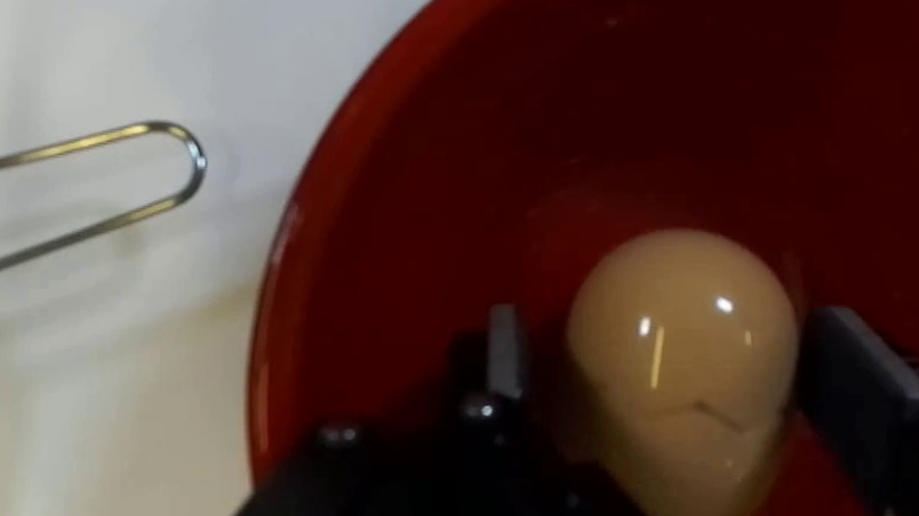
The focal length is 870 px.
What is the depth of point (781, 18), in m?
0.16
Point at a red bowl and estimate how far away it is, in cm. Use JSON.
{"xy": [743, 63], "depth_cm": 16.9}
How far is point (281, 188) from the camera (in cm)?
18.5
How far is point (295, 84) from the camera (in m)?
0.19
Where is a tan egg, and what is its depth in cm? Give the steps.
Position in the image: (679, 323)
Edges: (573, 366), (785, 407)
Size in pixels = √((785 - 573)² + (407 - 366)²) = 216 px
Physical size ≈ 4.0 cm
Depth = focal length × physical size / size in pixels = 870 × 4.0 / 216 = 16.1 cm
